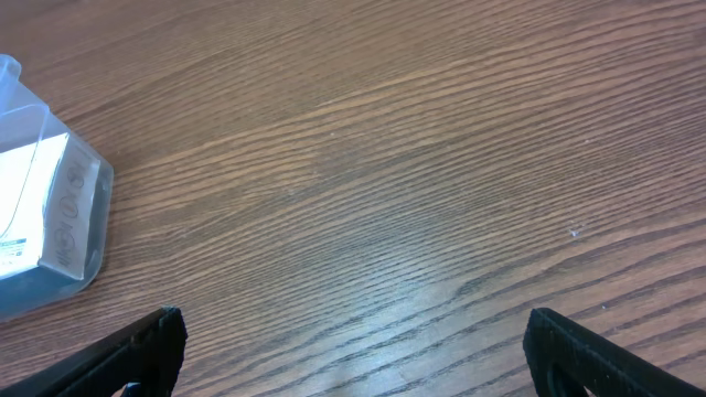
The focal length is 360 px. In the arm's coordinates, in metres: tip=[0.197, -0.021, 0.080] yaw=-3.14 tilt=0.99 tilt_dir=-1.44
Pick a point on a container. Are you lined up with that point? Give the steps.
Container: at (55, 172)
Spot straight below the gripper: (385, 367)
Offset right in the image ≈ -0.206 m
Offset up in the image ≈ 0.111 m
Image right, in the arm's axes = (cos(yaw), sin(yaw)) = (cos(-3.14), sin(-3.14)) = (-1.000, -0.002)
Image up, in the arm's axes = (-sin(yaw), cos(yaw)) = (0.002, -1.000)
Move = offset right × image right + offset up × image up = -0.206 × (-1.000, -0.002) + 0.111 × (0.002, -1.000) = (0.206, -0.111) m
Goal = tip + move = (0.197, -0.021) + (0.206, -0.111) = (0.403, -0.132) m
Distance to move = √(0.206² + (-0.111)²) = 0.234 m
Lined up (within 0.02 m)? 0.234 ≥ 0.02, so no
